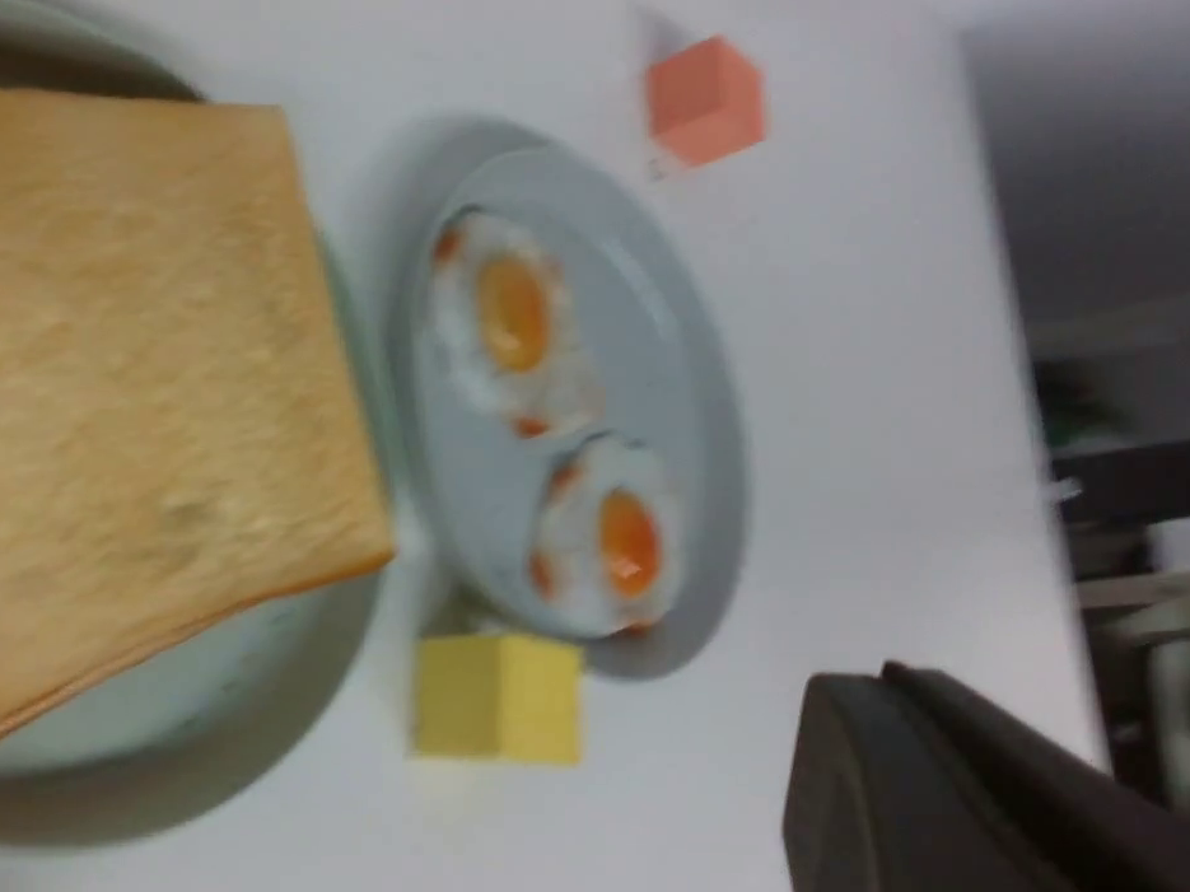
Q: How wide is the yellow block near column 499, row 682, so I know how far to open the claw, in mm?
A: About 33 mm
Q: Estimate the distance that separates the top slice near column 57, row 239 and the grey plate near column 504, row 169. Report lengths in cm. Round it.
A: About 21 cm
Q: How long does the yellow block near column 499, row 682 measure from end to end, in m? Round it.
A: About 0.05 m
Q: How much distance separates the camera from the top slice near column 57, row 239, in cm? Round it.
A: About 22 cm
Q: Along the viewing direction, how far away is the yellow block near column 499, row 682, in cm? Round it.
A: About 31 cm
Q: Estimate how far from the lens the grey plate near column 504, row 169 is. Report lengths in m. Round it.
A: About 0.39 m
